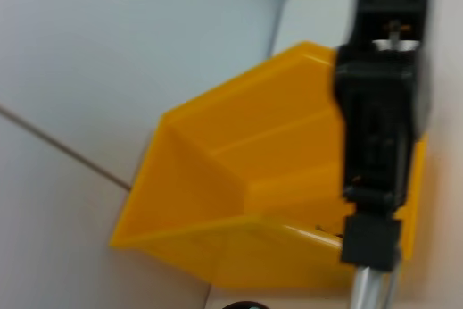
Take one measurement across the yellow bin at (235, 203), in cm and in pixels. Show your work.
True size ≈ 18.6 cm
Opposite edges: (230, 287), (234, 78)
Size in the image = √((234 - 230)² + (287 - 78)²) = 209 px
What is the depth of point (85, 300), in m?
0.450
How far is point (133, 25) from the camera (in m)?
0.577
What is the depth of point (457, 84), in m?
0.411
